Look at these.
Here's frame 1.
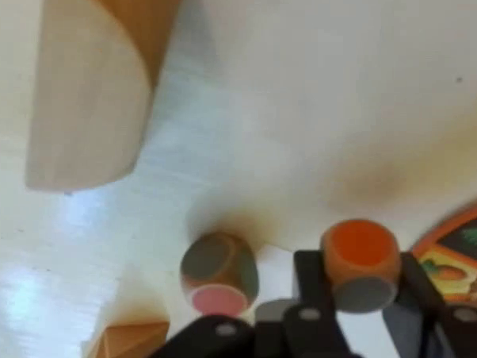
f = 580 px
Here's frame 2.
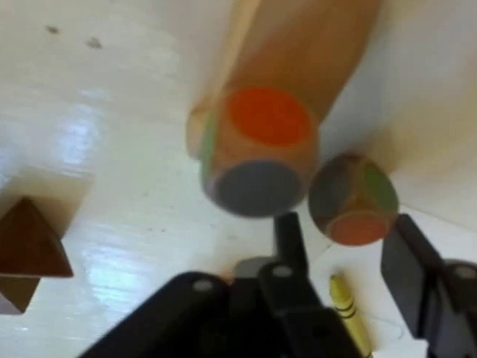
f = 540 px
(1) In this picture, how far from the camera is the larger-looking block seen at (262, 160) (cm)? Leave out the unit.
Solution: 9.2
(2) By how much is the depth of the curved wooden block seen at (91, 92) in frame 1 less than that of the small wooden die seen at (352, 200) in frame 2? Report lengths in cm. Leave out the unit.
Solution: 2.4
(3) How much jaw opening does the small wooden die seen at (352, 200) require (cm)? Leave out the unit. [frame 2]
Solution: 2.5
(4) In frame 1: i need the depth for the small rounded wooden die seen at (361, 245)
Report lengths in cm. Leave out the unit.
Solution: 15.0
